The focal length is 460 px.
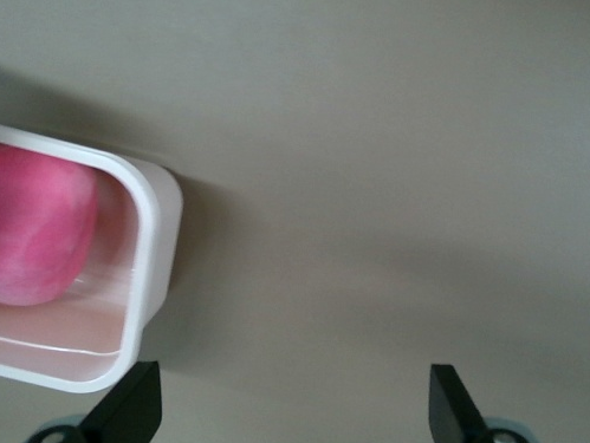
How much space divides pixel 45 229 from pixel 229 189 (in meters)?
0.194

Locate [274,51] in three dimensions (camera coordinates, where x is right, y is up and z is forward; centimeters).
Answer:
(-2.2, 19.1, 51.0)

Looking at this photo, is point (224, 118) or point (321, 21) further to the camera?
point (224, 118)

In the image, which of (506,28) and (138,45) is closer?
(506,28)

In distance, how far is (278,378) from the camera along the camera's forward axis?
0.591m

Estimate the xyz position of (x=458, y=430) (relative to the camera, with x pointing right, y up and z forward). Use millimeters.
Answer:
(42, -54, 116)

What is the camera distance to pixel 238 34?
0.511m

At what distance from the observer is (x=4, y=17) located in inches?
21.36

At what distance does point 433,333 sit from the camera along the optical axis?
0.552 meters

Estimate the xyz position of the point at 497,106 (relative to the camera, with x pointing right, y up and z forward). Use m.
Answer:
(0.225, 0.128, 0.489)

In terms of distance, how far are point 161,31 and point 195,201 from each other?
197 mm

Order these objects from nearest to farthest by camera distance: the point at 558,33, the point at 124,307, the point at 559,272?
the point at 558,33 < the point at 559,272 < the point at 124,307

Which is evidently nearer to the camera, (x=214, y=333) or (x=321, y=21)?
(x=321, y=21)

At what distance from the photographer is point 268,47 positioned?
510 millimetres

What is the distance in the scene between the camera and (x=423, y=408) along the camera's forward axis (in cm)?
57.4

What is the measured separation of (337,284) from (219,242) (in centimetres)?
15.2

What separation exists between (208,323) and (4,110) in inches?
13.90

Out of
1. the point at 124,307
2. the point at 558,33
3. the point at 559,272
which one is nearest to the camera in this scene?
the point at 558,33

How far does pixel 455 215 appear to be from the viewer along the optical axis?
1.705 feet

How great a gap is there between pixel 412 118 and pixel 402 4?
0.124 metres

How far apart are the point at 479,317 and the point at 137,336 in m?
0.383

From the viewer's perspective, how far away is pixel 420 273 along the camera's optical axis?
539mm

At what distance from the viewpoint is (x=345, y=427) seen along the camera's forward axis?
0.593 m
